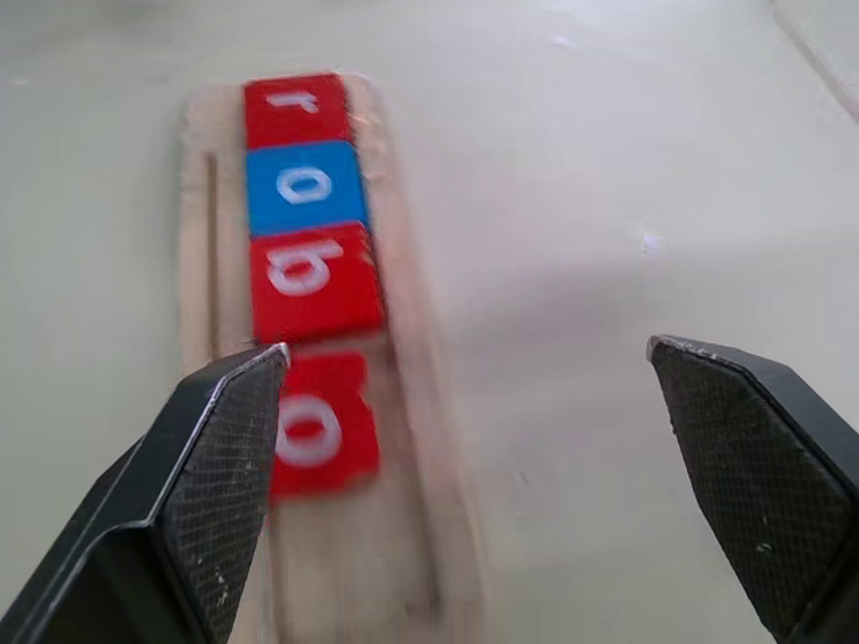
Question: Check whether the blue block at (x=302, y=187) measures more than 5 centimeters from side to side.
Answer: No

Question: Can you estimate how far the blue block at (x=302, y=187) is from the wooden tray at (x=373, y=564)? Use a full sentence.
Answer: A string stretched from the wooden tray at (x=373, y=564) to the blue block at (x=302, y=187) would measure 95 millimeters.

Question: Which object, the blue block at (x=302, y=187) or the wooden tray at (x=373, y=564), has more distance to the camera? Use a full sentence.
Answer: Given the blue block at (x=302, y=187) and the wooden tray at (x=373, y=564), the farther one from the lens is the blue block.

